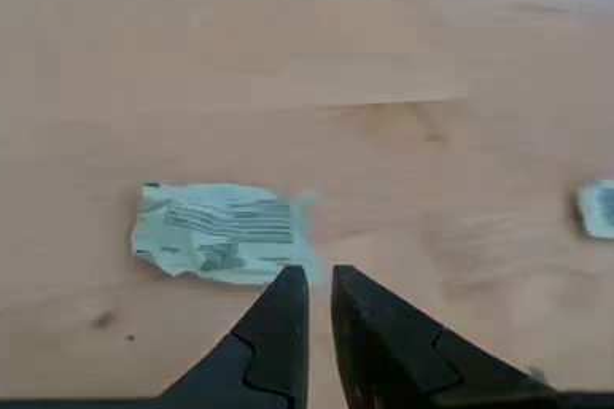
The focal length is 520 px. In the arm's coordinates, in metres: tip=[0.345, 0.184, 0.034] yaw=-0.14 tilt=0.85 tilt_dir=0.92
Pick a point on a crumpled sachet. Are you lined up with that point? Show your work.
Crumpled sachet: at (220, 233)
Going straight down, the gripper lands at: (234, 307)
Error right in the picture: about -0.006 m
Error up in the picture: about 0.020 m
Picture right, in the arm's axes = (cos(yaw), sin(yaw)) = (cos(-0.14), sin(-0.14)) = (0.990, -0.140)
Picture up, in the arm's axes = (-sin(yaw), cos(yaw)) = (0.140, 0.990)
Move = error right * picture right + error up * picture up = -0.006 * (0.990, -0.140) + 0.020 * (0.140, 0.990) = (-0.003, 0.021) m
Goal = tip + move = (0.345, 0.184) + (-0.003, 0.021) = (0.342, 0.205) m
Length of the move = sqrt((-0.003)^2 + 0.021^2) = 0.021 m
Lined up (within 0.02 m)? 0.021 >= 0.02, so no
